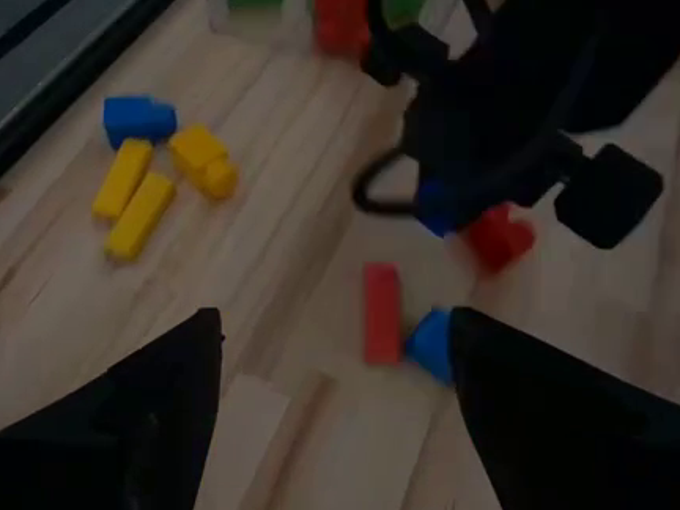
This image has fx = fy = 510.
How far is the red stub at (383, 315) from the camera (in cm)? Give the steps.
True size: about 7.6 cm
Edges: (383, 263), (383, 362)
Apparent size = 362 - 263 = 99 px
Distance = focal length * true size / apparent size = 510 * 7.6 / 99 = 39.2 cm
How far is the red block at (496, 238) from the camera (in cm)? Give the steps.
True size: about 4.6 cm
Edges: (474, 253), (524, 220)
Apparent size = sqrt((524 - 474)^2 + (253 - 220)^2) = 60 px
Distance = focal length * true size / apparent size = 510 * 4.6 / 60 = 39.1 cm
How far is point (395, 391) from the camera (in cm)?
36.0
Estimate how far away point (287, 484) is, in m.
0.33
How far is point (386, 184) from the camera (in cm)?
44.5
